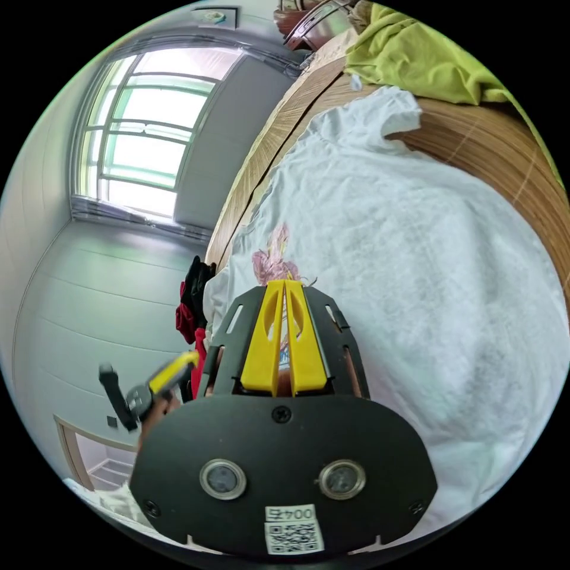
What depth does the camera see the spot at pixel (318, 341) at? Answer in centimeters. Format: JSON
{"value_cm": 7.6}

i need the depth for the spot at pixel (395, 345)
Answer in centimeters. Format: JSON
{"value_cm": 13.2}

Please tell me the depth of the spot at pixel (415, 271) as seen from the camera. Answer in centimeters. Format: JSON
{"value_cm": 12.7}

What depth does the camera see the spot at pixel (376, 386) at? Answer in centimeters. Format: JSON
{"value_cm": 13.4}

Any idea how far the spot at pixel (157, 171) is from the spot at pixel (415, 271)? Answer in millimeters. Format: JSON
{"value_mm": 3102}

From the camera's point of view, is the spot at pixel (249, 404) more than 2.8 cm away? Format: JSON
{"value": true}

